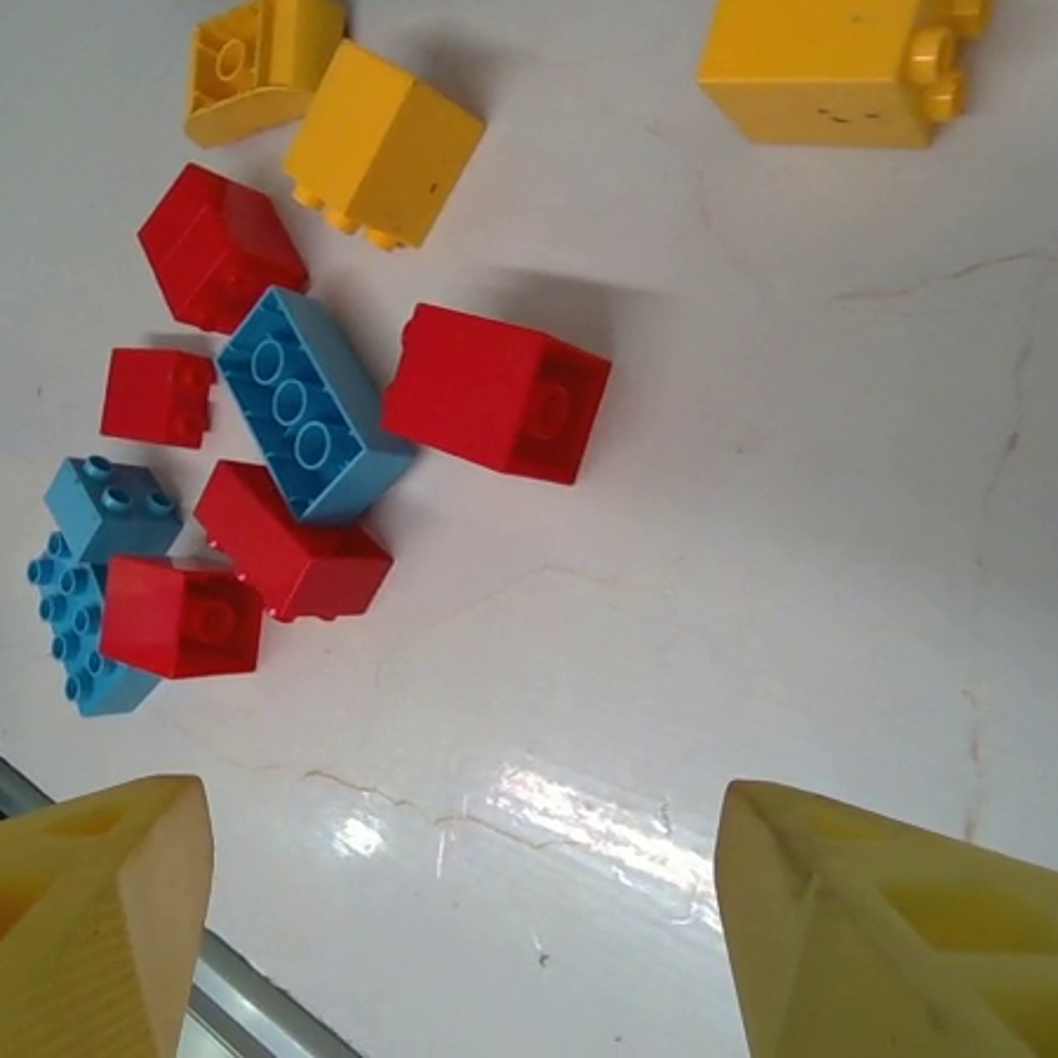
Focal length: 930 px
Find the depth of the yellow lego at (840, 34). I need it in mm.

approx. 164 mm

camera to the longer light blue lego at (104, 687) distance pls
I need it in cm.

approx. 30.4 cm

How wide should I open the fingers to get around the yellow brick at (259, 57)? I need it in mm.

approx. 37 mm

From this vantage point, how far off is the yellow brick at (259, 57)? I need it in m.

approx. 0.277 m

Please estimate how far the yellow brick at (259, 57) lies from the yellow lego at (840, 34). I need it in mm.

approx. 177 mm

